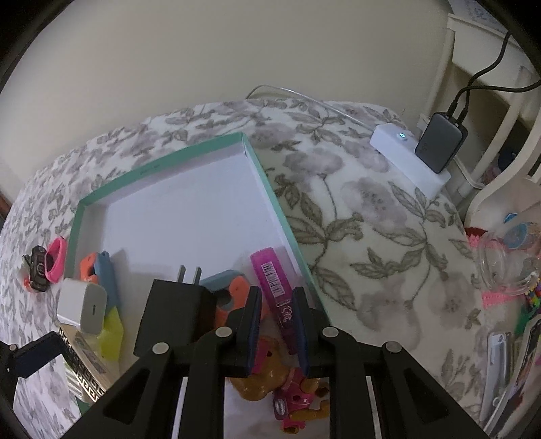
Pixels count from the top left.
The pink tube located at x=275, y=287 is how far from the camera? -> That's 14.2 centimeters.
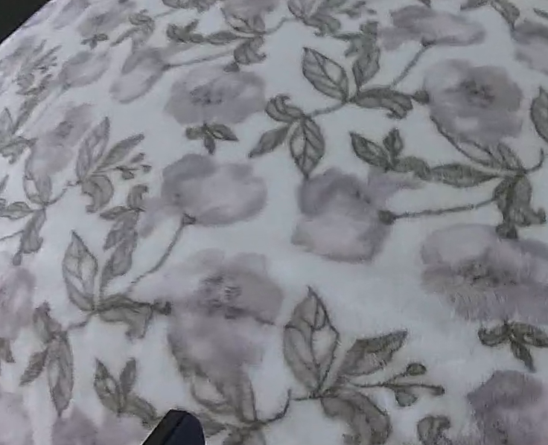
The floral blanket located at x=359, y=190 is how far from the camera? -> That's 23.7 centimeters.
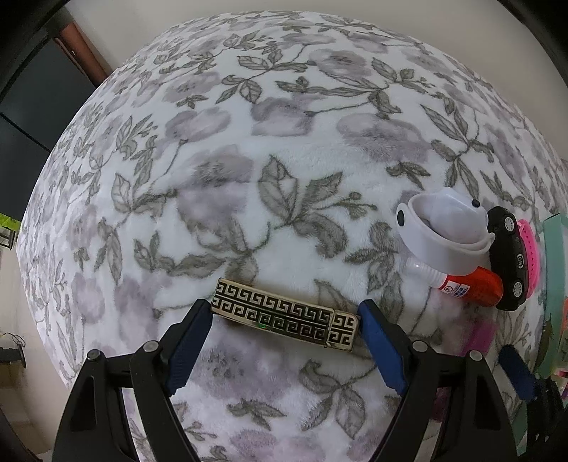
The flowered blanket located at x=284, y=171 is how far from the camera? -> That's 13.9 centimeters.
